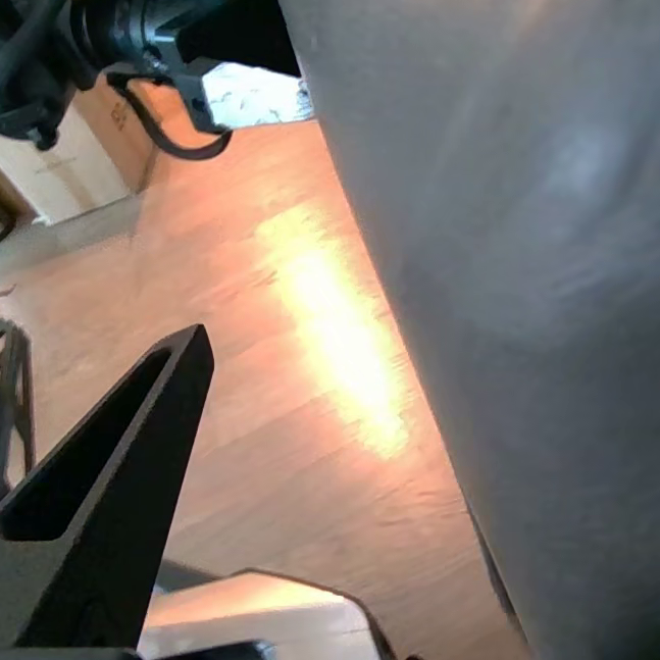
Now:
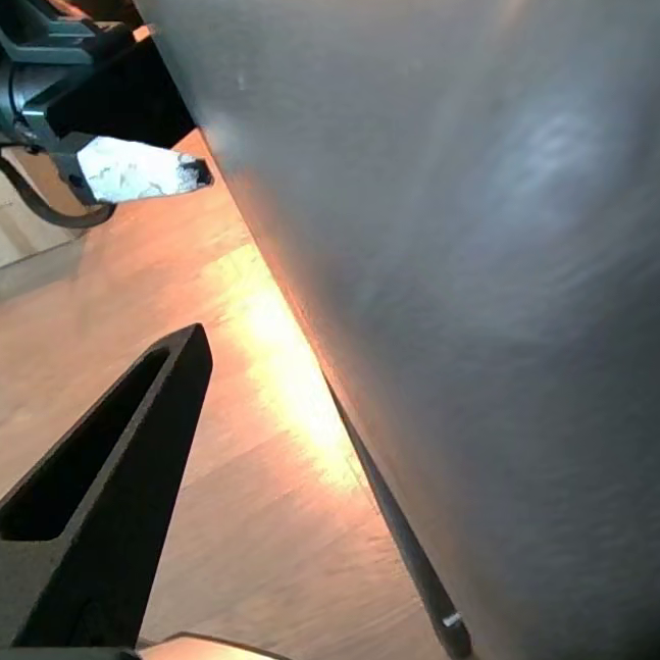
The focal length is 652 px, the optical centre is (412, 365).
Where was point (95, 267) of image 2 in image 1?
[152, 223]
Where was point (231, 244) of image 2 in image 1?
[285, 203]
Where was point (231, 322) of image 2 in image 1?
[280, 282]
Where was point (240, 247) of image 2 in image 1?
[294, 206]
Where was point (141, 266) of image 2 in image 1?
[197, 223]
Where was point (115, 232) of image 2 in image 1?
[173, 188]
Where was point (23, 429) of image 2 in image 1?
[86, 378]
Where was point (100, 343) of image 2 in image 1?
[158, 297]
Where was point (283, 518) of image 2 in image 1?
[335, 471]
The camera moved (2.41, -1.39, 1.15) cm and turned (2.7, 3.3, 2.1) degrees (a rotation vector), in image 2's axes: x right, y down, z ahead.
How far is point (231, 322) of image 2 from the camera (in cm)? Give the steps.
Match in image 1: (280, 282)
Lens distortion: small
Corrected for the turn = (280, 282) rotated by (-2.7, -3.3, -2.1) degrees = (239, 318)
Disparity in x = 239 - 231 = 8 px, too small to triangulate
Depth: about 134.7 cm
